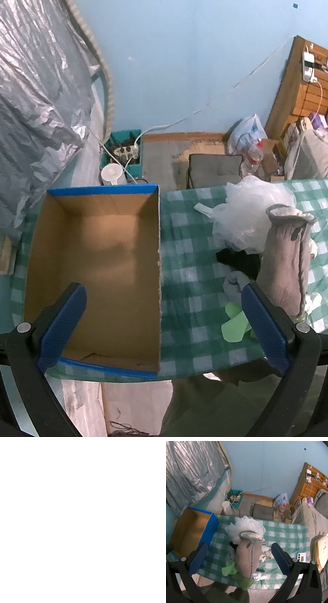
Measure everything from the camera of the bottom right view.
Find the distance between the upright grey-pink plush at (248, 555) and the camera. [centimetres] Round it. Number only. 25
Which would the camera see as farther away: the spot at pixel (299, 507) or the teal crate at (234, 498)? teal crate at (234, 498)
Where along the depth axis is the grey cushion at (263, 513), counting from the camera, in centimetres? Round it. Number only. 100
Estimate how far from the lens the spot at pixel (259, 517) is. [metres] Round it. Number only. 0.97
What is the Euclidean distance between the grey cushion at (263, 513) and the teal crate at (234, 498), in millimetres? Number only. 622
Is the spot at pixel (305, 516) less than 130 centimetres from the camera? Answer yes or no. Yes.
